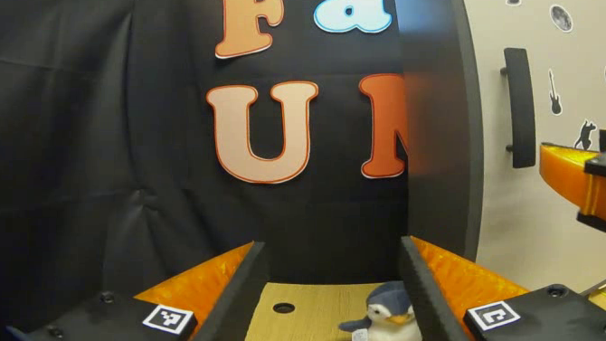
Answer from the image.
In this photo, does the surface at <547, 48> lie less than 20 cm from the point the shot was taken from?
[a] Yes
[b] No
Answer: b
checking depth order, the surface at <243, 59> or the surface at <306, 330> nearer the camera?
[a] the surface at <243, 59>
[b] the surface at <306, 330>
Answer: b
i need the depth for the surface at <300, 122>
[a] 115.3 cm
[b] 36.2 cm
[c] 78.3 cm
[d] 53.2 cm
Answer: c
depth from camera for the surface at <250, 191>
[a] 119.8 cm
[b] 83.6 cm
[c] 171.6 cm
Answer: b
What's the distance between the surface at <243, 59> and the surface at <547, 48>?
[a] 40.5 cm
[b] 150.7 cm
[c] 290.9 cm
[d] 78.1 cm
Answer: d
